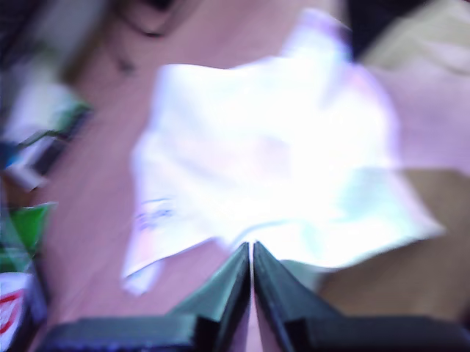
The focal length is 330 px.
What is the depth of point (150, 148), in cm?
40.2
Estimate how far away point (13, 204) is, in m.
0.47
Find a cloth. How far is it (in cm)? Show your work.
Position in the image: (269, 150)
Edges: (136, 215), (393, 113)
Apparent span = sqrt((393 - 136)**2 + (215 - 113)**2) = 277 px
Physical span ~ 28.2 cm
Distance from the camera = focal length * physical span / apparent span = 330 * 28.2 / 277 = 33.6 cm
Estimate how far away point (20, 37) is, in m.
0.39
